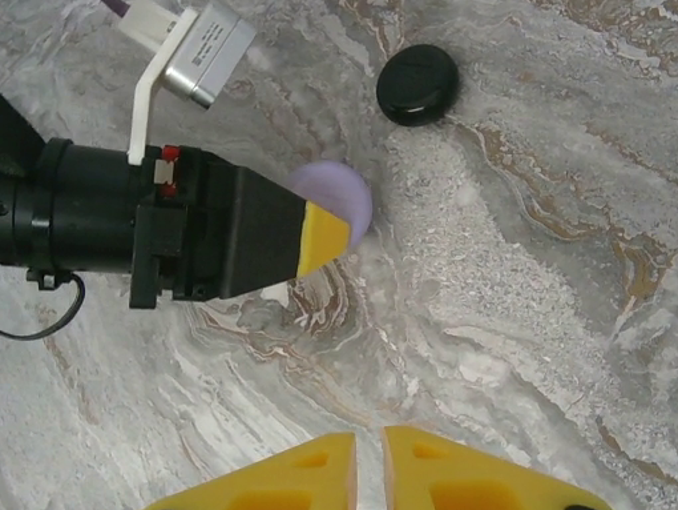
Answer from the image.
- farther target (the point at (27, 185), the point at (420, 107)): the point at (420, 107)
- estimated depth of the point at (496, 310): 25.7 cm
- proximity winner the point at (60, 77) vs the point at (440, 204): the point at (440, 204)
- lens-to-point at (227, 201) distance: 21.7 cm
